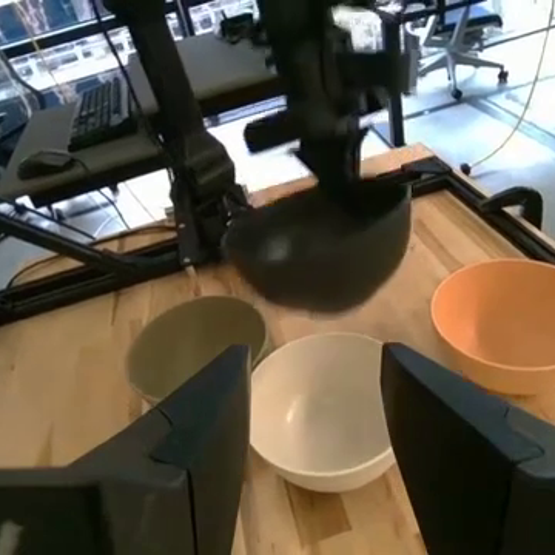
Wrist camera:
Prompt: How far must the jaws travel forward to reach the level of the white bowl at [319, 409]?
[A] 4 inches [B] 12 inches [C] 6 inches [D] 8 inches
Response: B

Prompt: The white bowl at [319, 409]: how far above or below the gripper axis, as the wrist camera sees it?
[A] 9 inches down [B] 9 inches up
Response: A

